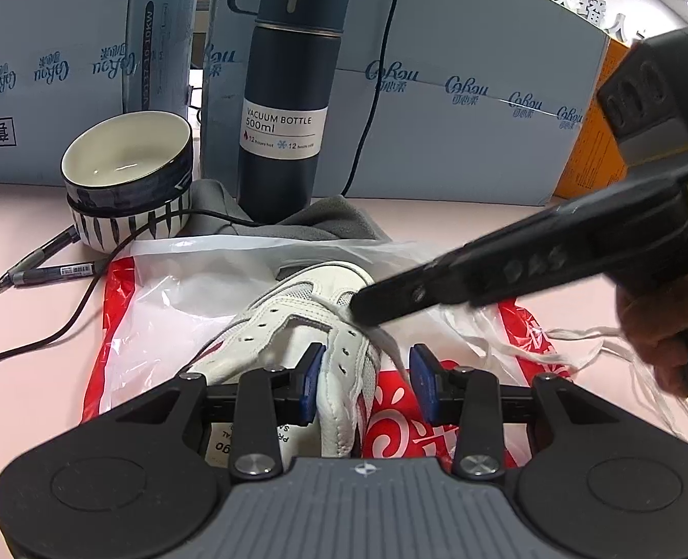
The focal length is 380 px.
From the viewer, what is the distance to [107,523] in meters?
0.042

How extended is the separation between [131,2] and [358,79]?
0.231m

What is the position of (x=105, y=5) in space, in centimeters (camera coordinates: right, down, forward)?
(-22.2, -24.1, 22.7)

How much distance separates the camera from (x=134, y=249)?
0.244 metres

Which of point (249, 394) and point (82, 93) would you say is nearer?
point (249, 394)

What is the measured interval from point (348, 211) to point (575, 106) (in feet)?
1.210

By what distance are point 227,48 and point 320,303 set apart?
23.6 centimetres

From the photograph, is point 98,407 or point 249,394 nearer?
point 249,394

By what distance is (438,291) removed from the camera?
14.3 cm

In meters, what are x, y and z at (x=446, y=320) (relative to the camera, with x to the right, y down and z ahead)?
(0.070, 0.028, 0.257)

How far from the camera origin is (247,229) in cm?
28.3

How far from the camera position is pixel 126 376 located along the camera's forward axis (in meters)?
0.181

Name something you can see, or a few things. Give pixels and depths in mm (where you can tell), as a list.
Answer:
- plastic bag (171, 286): 249 mm
- white shoe (283, 332): 180 mm
- pink tabletop (17, 337)

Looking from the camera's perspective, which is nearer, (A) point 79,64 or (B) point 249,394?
(B) point 249,394

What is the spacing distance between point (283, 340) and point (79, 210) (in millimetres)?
196

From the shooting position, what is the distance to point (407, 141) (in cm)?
38.3

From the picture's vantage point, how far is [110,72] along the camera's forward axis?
27.2 centimetres

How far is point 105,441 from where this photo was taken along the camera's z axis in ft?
0.197
